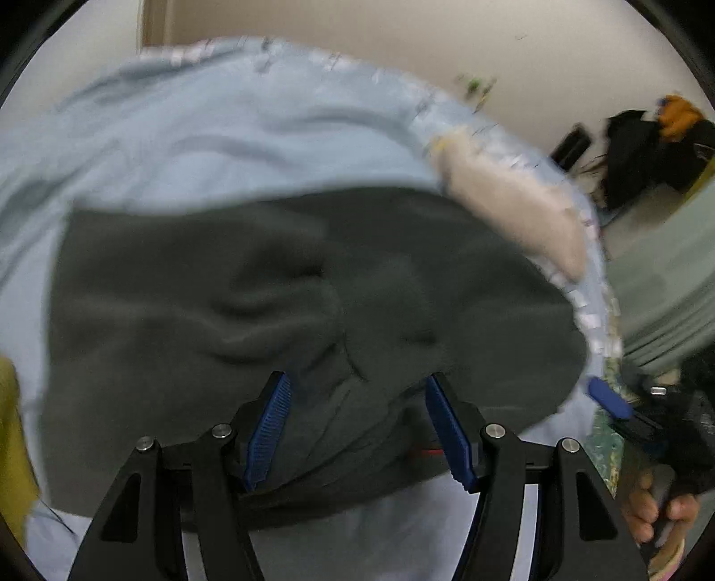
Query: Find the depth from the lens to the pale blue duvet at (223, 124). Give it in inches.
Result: 9.4
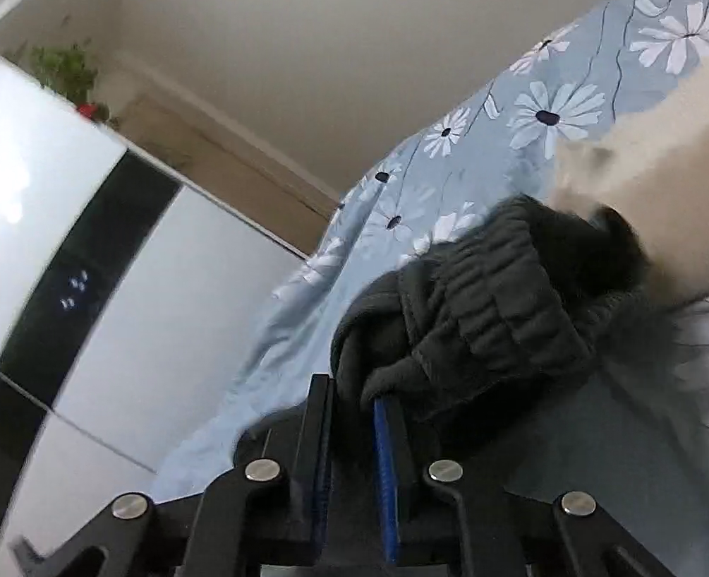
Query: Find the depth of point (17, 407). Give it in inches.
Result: 45.7
